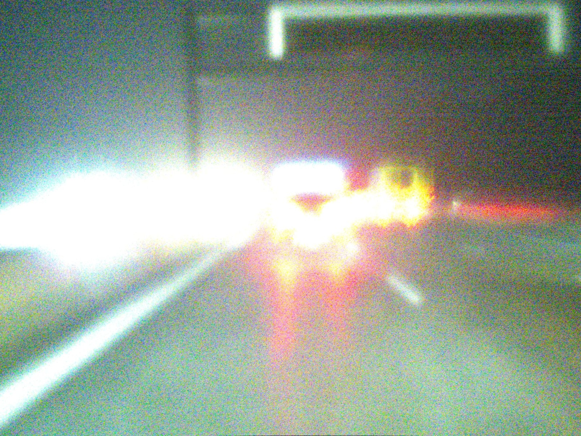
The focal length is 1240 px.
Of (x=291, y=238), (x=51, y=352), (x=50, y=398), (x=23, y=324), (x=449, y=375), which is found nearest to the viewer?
(x=50, y=398)

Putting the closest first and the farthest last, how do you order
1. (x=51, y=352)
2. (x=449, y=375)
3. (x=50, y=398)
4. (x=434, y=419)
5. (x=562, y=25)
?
(x=434, y=419)
(x=50, y=398)
(x=449, y=375)
(x=51, y=352)
(x=562, y=25)

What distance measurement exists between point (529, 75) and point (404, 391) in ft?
151

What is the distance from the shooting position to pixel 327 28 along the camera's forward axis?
54.1 meters

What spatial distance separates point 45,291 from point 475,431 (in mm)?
8624

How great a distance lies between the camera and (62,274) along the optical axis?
54.5 feet

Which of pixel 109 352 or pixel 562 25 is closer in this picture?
pixel 109 352

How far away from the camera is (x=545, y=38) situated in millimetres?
54014

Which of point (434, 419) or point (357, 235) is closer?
point (434, 419)

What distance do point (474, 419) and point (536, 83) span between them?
155 feet

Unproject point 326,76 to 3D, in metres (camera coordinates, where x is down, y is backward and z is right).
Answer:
(-6.12, -54.38, 1.60)

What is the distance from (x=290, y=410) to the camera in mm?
8824

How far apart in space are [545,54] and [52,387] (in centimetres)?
4687

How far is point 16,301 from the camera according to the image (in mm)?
14038

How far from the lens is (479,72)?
54.4 m

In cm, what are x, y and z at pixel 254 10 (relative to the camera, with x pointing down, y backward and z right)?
(-895, -5403, -157)

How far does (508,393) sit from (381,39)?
4546cm

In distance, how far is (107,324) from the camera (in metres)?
13.9

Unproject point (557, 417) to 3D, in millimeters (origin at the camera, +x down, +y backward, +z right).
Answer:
(1384, -8682, 1866)

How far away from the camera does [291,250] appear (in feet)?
99.6

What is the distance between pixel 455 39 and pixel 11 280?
42.5m

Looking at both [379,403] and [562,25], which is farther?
[562,25]

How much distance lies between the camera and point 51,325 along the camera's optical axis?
1413 centimetres
